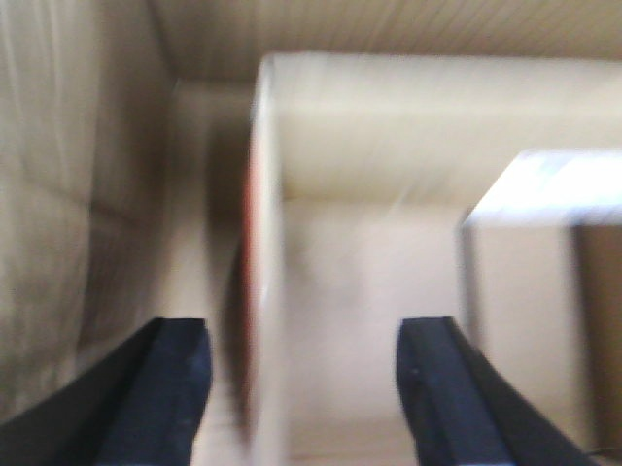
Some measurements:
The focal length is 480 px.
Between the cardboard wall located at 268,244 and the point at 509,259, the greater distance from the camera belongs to the point at 509,259.
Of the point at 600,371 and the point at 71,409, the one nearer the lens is the point at 71,409.
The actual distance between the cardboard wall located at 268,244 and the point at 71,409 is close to 0.087 metres.
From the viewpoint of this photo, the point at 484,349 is 0.290 metres away.
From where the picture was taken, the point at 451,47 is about 0.255 metres away.
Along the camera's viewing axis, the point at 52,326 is 0.160 metres out.
